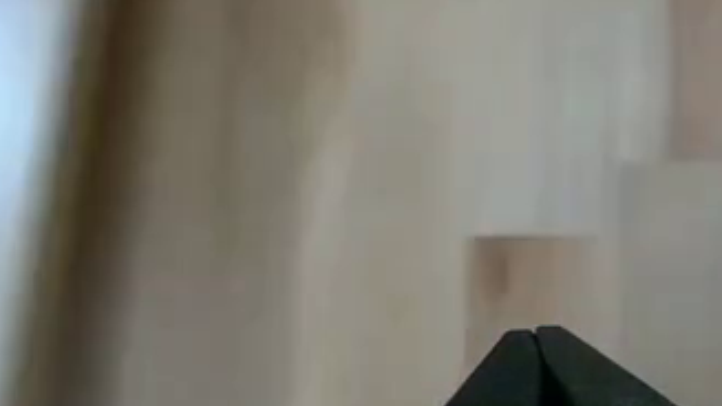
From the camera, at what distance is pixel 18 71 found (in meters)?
0.237

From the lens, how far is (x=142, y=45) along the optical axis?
0.280 metres

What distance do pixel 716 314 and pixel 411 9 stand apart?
0.133 m

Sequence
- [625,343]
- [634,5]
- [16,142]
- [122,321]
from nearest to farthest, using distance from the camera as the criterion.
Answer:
[625,343]
[634,5]
[16,142]
[122,321]

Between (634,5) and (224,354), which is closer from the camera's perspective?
(634,5)

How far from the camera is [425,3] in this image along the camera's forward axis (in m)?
0.234

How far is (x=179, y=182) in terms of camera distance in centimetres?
25.7

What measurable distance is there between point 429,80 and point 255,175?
66mm

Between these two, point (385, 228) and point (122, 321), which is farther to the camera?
point (122, 321)

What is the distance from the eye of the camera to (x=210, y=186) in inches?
9.90

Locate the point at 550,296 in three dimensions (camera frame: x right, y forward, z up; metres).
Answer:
(0.053, 0.193, -0.026)

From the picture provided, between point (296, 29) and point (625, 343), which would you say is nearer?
point (625, 343)

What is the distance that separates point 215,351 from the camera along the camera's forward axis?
9.22 inches

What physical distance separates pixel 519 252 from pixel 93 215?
15.6 centimetres

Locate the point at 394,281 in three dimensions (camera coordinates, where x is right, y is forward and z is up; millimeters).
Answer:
(11, 215, -24)

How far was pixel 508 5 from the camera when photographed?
0.725 feet

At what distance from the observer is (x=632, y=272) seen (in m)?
0.185

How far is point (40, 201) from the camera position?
0.223 metres

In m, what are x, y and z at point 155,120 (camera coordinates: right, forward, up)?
(-0.072, 0.269, 0.029)

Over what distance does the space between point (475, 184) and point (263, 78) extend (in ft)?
0.286

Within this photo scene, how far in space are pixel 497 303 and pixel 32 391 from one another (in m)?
0.135

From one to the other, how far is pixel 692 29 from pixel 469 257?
9.1 centimetres

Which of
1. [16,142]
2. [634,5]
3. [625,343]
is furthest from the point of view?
[16,142]
